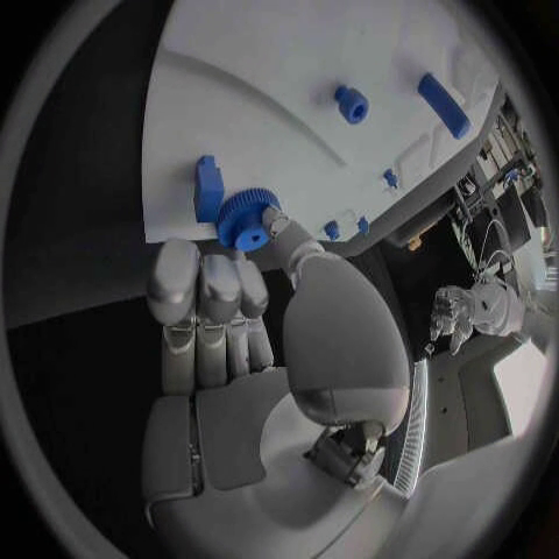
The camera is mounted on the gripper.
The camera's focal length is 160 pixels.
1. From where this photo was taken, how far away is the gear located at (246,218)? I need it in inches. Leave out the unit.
4.8
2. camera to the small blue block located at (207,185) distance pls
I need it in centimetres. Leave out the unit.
6.6
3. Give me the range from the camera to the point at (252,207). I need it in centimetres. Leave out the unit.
11.8
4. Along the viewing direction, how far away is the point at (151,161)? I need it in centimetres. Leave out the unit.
5.8
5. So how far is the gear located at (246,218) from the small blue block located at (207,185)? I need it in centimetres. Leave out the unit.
5.6
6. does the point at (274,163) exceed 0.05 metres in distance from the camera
Yes
